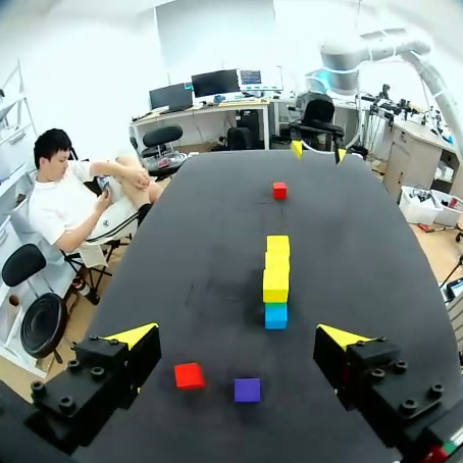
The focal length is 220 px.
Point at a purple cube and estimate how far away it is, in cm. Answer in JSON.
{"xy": [248, 388], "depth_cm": 21.8}
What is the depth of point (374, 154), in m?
2.219
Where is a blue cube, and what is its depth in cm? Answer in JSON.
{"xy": [274, 310], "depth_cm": 28.4}
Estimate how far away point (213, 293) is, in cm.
35.4
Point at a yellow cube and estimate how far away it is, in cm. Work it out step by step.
Position in the image: (274, 279)
Edges: (275, 270), (275, 302)
Span in the image = 302 - 270 = 32 px
Physical span ~ 3.9 cm
Distance = focal length * physical span / span in the image = 220 * 3.9 / 32 = 26.8 cm
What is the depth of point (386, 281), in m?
0.323
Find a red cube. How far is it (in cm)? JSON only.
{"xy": [189, 374], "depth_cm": 23.5}
